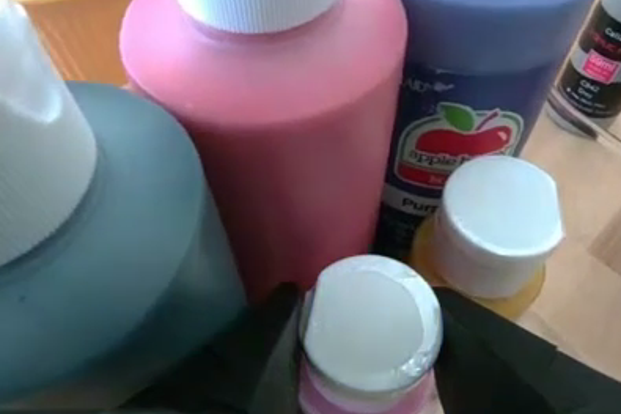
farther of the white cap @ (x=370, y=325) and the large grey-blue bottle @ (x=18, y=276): white cap
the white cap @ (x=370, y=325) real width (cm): 2.4
